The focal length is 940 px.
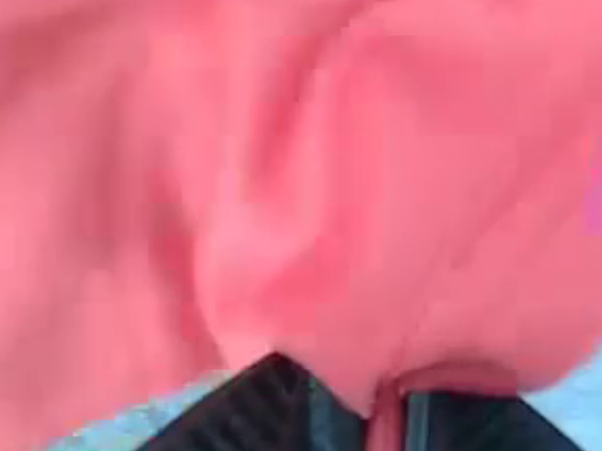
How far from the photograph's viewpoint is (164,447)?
108 mm

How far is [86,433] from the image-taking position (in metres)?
0.221

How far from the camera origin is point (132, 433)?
0.713ft

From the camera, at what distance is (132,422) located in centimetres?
21.3

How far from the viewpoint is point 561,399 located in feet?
0.608
